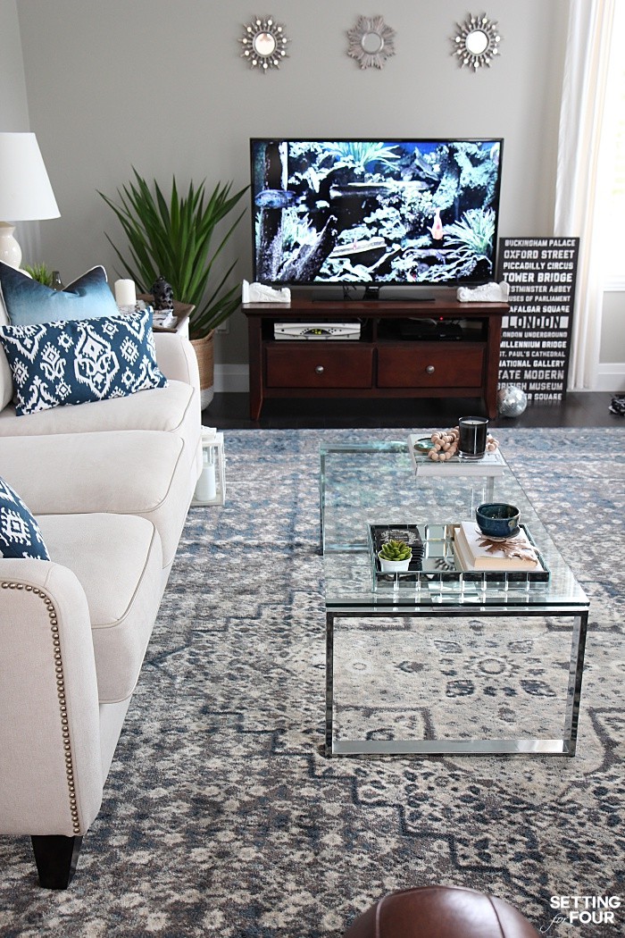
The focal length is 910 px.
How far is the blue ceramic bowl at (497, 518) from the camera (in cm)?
222.7
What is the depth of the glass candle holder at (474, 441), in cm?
277.5
